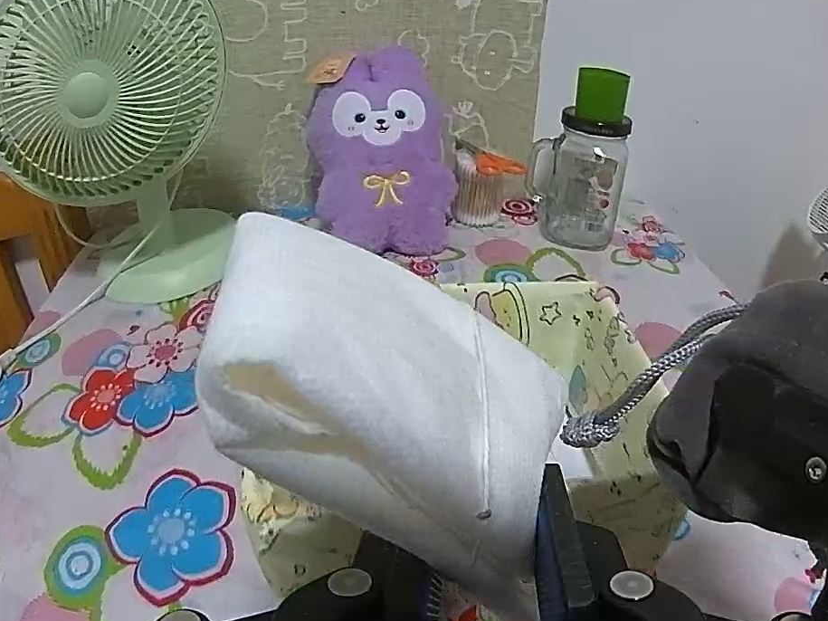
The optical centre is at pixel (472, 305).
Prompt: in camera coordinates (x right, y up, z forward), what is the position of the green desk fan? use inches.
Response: -10.5, 7.5, 11.3

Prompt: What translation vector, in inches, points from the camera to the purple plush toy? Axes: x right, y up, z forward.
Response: -4.0, 7.5, 19.5

